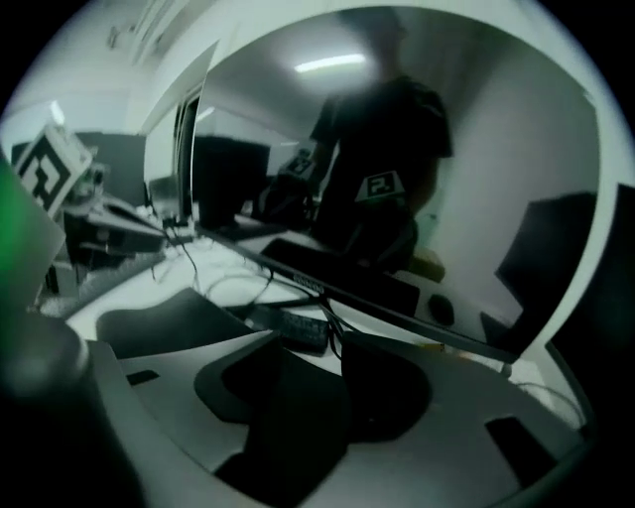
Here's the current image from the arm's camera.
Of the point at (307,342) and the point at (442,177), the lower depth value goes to the point at (442,177).
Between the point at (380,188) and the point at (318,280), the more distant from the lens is the point at (318,280).
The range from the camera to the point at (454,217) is 9.9 cm.
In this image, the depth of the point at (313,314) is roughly 26.5 cm.
